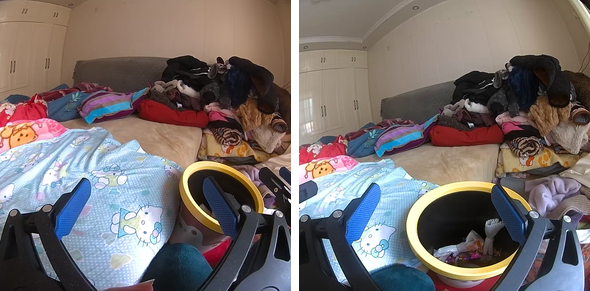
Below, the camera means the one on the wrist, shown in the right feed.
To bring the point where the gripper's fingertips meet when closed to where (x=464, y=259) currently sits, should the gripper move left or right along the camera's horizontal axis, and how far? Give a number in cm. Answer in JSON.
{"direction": "right", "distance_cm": 7.1}

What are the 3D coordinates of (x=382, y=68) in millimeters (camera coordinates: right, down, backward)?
(-1323, -1681, -2419)

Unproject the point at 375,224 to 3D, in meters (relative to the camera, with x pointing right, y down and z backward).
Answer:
(-0.168, 0.197, -0.267)

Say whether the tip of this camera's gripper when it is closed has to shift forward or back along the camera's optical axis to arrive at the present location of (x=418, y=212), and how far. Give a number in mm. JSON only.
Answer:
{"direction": "forward", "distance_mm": 147}

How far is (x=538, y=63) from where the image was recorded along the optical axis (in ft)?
1.750

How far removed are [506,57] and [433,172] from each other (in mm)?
1623

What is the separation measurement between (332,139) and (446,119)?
1.493m

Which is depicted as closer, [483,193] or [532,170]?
[483,193]

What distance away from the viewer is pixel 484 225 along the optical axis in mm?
359

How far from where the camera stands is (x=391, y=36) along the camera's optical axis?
2034 mm

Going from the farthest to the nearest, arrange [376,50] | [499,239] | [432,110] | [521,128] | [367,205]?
[376,50]
[432,110]
[521,128]
[499,239]
[367,205]

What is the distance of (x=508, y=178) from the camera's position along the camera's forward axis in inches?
30.60

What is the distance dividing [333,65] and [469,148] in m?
3.296

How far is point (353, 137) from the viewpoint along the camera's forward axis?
1.276m

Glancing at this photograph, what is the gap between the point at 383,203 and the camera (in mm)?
355

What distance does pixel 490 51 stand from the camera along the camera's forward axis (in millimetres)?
1377

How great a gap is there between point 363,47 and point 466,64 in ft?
8.762

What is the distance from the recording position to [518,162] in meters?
0.735

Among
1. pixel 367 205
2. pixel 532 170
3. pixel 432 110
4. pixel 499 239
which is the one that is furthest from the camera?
pixel 432 110

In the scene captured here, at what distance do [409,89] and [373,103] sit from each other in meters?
1.256

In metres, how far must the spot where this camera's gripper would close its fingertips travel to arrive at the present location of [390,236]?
0.240

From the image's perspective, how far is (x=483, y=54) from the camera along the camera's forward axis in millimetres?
1440

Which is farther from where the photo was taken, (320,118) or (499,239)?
(320,118)

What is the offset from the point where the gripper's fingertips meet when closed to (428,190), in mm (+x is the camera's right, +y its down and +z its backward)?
(-42, 105, -293)

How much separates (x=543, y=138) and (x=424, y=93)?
1.573 m

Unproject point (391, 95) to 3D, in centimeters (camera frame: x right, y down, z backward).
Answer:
(-102.2, -99.7, -244.2)

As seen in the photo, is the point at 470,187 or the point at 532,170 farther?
the point at 532,170
